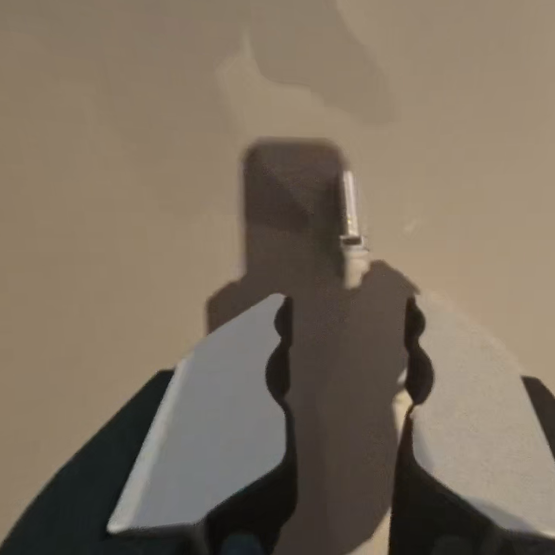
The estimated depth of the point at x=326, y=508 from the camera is 19 centimetres.
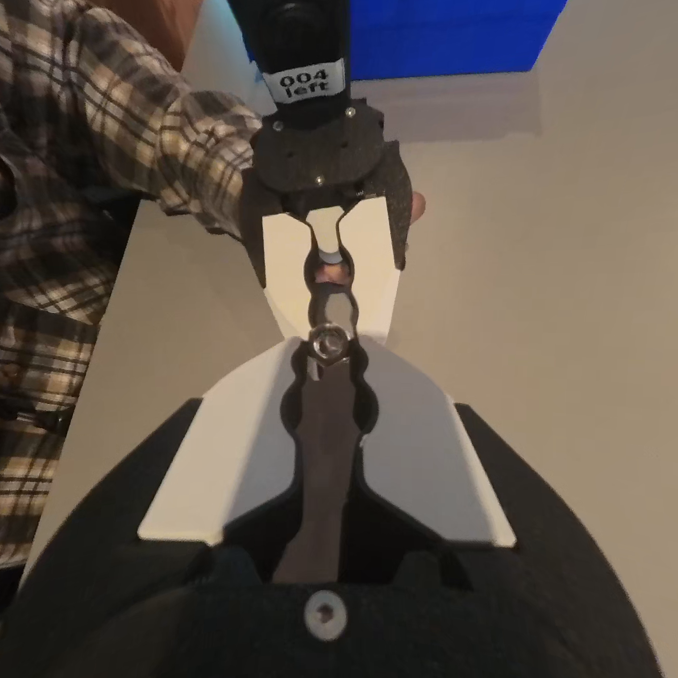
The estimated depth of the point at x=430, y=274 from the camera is 32 centimetres.
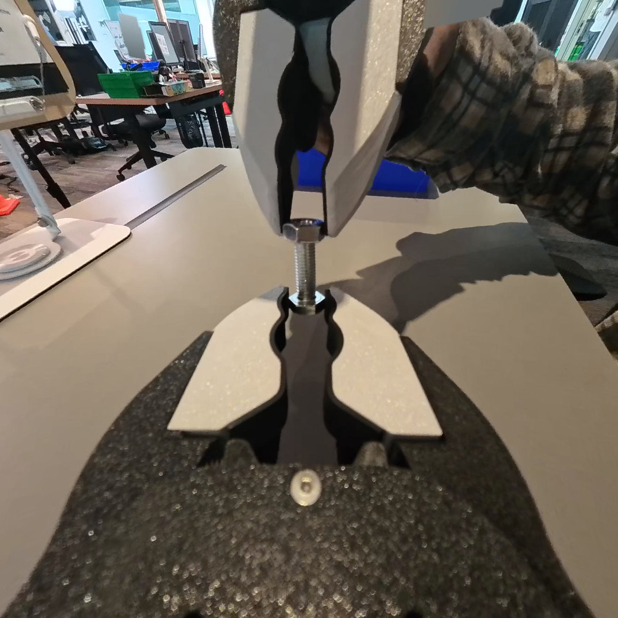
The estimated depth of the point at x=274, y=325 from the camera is 10 centimetres.
